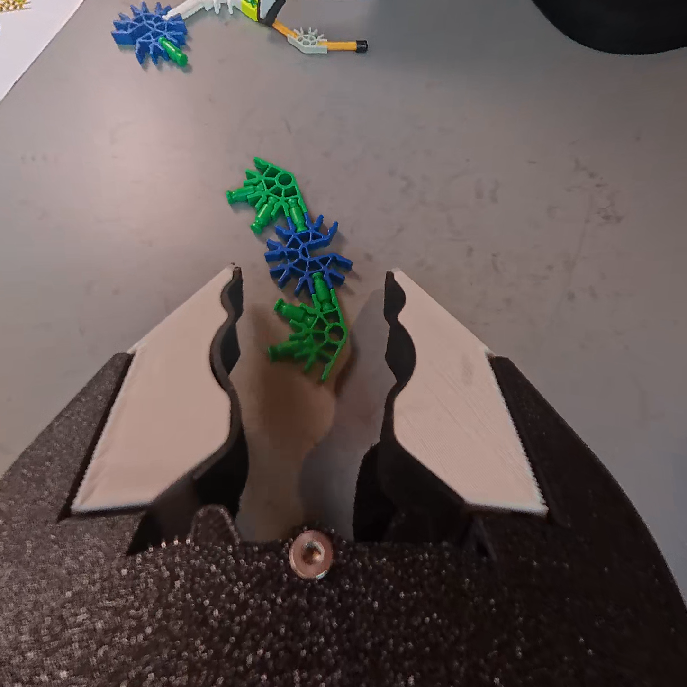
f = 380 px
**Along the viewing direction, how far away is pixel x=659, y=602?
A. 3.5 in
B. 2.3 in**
B

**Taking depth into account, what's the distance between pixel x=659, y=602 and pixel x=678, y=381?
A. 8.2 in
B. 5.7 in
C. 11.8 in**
B

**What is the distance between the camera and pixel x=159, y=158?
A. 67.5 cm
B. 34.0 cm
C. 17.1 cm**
C

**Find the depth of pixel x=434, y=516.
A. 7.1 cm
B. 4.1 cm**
A

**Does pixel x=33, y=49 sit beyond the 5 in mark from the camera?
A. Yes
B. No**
A

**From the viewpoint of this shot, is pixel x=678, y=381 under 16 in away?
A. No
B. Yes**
B

